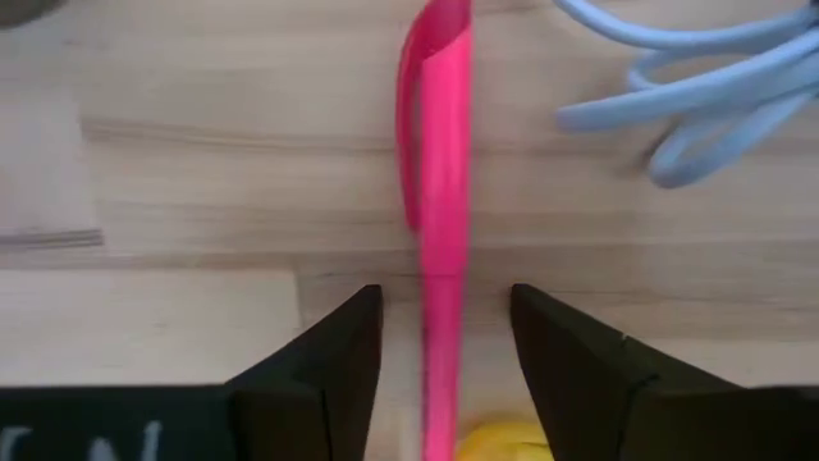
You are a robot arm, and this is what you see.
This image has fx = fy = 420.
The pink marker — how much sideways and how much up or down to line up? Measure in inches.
The move is 0.2 in to the left and 2.4 in up.

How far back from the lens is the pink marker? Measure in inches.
Looks like 3.4 in.

